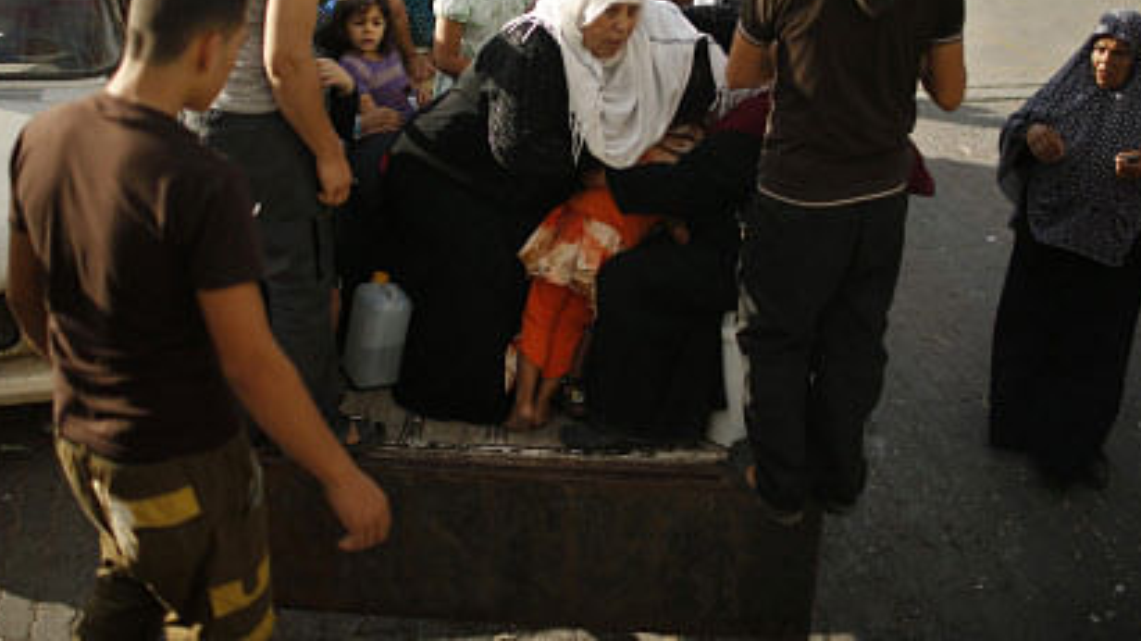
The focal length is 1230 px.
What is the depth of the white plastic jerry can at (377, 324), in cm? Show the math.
Edges: (386, 273), (362, 390)
Physical size ~ 39.3 cm
Size in pixels = sqrt((386 - 362)**2 + (390 - 273)**2) = 119 px
Depth = focal length * physical size / size in pixels = 1230 * 39.3 / 119 = 406.2 cm
